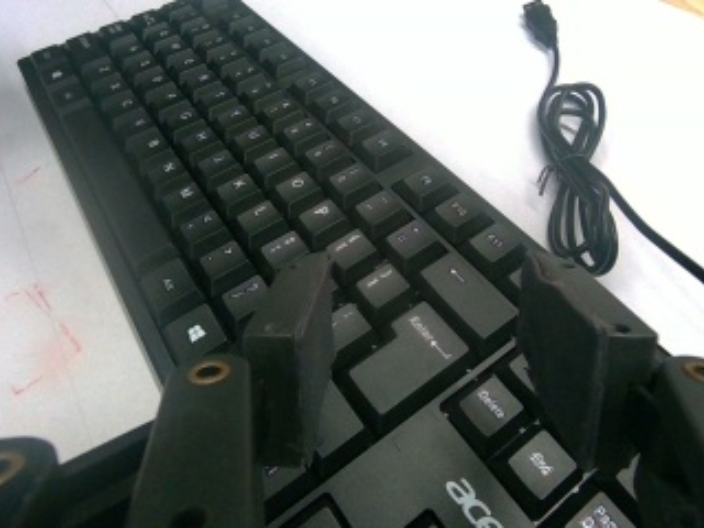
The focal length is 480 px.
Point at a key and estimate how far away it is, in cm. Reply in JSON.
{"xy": [454, 284], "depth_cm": 15.5}
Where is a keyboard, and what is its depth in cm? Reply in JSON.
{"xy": [240, 170], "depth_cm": 19.3}
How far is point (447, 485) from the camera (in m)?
0.124
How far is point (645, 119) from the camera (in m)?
0.244
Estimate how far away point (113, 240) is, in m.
0.181
